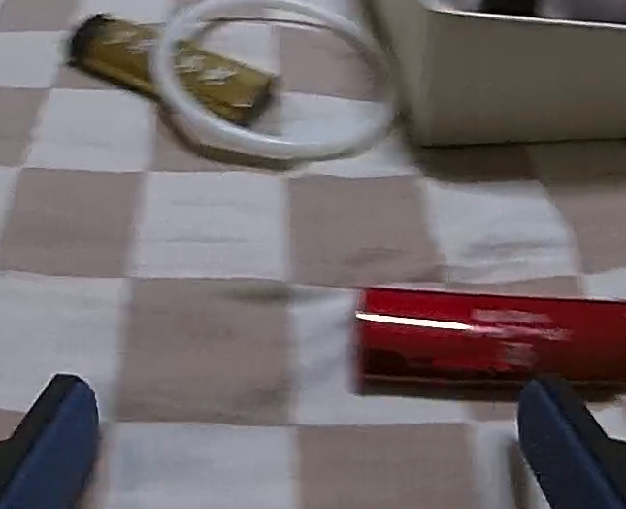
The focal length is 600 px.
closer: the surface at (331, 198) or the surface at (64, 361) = the surface at (64, 361)
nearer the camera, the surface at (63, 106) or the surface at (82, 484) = the surface at (82, 484)
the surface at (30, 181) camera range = 15.9 centimetres
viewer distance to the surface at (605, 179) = 17.2 centimetres
